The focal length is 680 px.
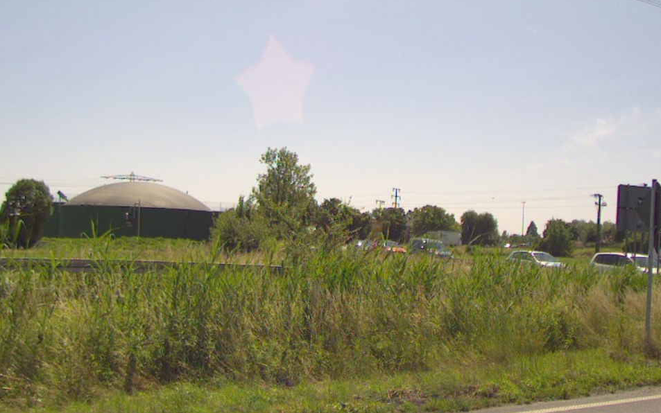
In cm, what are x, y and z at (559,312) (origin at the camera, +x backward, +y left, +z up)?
(-1277, -422, -189)

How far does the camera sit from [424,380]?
7.97 metres

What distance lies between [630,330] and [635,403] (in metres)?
3.31

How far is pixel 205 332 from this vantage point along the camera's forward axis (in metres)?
8.88

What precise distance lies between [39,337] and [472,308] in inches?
284

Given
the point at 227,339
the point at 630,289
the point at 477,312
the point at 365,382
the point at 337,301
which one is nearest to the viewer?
the point at 365,382

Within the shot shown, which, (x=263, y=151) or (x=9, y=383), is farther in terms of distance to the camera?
(x=263, y=151)

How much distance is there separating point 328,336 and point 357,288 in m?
1.74

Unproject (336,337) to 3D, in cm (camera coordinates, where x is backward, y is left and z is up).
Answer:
(-928, -8, -173)

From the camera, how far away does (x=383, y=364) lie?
32.0 ft

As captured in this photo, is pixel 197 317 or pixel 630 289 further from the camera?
pixel 630 289

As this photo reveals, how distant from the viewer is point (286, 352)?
876 cm

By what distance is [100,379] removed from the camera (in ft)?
25.0

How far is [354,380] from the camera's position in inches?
336

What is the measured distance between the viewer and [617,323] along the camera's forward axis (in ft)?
42.6

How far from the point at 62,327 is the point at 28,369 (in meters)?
1.05

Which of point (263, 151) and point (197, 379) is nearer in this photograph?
point (197, 379)

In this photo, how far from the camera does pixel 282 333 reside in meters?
9.29

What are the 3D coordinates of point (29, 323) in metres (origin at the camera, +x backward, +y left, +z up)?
(-7.66, 3.50, -1.29)

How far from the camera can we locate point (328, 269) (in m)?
10.5

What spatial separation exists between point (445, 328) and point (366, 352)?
248 cm

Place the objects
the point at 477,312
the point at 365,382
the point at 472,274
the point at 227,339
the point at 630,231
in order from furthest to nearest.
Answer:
the point at 630,231 → the point at 472,274 → the point at 477,312 → the point at 227,339 → the point at 365,382

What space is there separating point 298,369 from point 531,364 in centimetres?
302
